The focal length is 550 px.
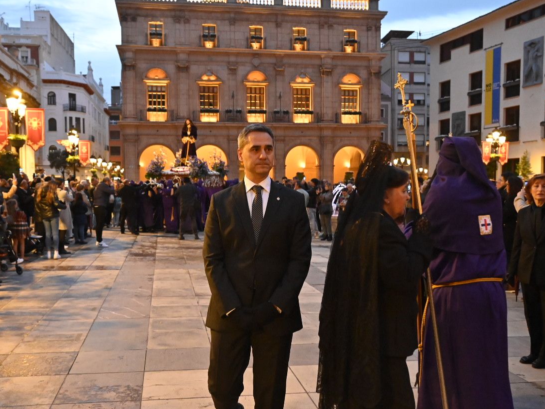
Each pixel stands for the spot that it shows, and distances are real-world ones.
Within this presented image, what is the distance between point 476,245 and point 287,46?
3897cm

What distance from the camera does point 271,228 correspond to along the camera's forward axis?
2917 millimetres

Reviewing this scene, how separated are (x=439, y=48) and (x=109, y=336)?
36.5 metres

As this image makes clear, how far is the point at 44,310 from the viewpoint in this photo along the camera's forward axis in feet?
23.2

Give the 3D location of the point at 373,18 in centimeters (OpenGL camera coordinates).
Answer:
(750, 1379, -4163)

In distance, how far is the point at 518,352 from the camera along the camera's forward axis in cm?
553

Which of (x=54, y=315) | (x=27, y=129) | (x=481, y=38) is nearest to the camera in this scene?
(x=54, y=315)

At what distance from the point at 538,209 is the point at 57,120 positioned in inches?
2167

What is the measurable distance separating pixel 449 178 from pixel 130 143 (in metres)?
36.8

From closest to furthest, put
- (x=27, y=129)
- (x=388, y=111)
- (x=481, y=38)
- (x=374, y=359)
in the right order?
1. (x=374, y=359)
2. (x=27, y=129)
3. (x=481, y=38)
4. (x=388, y=111)

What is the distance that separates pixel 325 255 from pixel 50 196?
20.5 feet

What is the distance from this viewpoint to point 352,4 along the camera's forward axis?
42.3 metres

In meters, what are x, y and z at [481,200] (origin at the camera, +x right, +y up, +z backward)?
(1.13, 0.02, -3.05)

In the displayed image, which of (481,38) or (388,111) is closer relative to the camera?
(481,38)

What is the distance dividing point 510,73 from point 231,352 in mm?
32776

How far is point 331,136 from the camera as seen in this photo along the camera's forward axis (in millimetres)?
40763

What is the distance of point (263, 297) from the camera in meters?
2.92

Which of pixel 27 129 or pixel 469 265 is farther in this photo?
pixel 27 129

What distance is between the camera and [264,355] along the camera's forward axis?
2.93 m

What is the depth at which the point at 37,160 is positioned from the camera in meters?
48.4

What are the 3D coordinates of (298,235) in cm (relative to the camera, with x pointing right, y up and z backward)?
(14, -17, -295)

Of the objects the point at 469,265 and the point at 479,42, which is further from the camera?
the point at 479,42

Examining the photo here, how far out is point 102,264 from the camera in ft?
36.8
